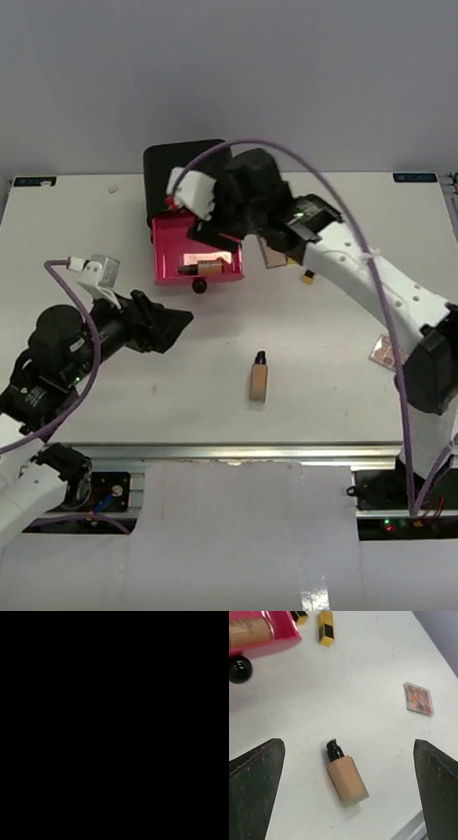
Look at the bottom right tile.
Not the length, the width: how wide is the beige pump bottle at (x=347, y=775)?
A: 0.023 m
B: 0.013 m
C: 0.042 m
C: 0.042 m
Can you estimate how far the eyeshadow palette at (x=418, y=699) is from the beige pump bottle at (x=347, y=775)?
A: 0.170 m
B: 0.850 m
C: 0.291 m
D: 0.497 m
C: 0.291 m
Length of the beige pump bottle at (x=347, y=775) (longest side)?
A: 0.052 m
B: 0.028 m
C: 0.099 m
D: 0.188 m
C: 0.099 m
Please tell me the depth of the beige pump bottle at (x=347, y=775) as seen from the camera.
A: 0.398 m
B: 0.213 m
A: 0.398 m
